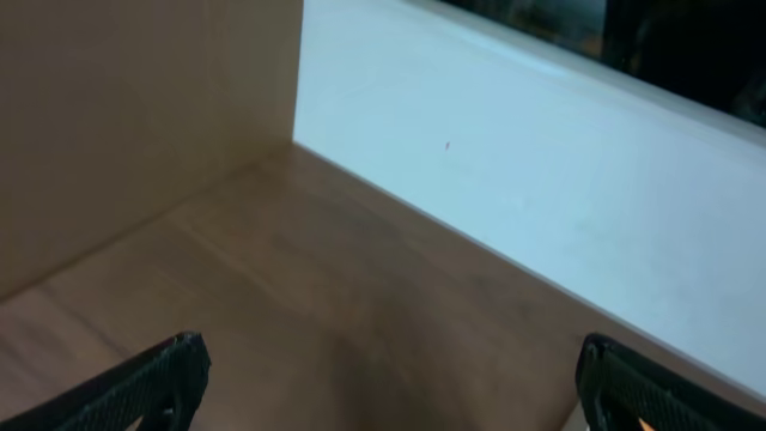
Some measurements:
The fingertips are 0.44 meters off the work surface.
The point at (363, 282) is 0.00 meters above the work surface.
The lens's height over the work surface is 0.53 meters.
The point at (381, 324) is 0.00 meters above the work surface.
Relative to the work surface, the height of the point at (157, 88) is 0.22 meters.
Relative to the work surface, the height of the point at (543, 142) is 0.25 meters.
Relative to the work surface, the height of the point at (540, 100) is 0.31 meters.
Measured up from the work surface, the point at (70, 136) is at 0.19 meters.
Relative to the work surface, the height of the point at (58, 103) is 0.24 meters.
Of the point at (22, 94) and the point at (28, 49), the point at (22, 94) is lower.
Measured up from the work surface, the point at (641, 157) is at 0.30 meters.
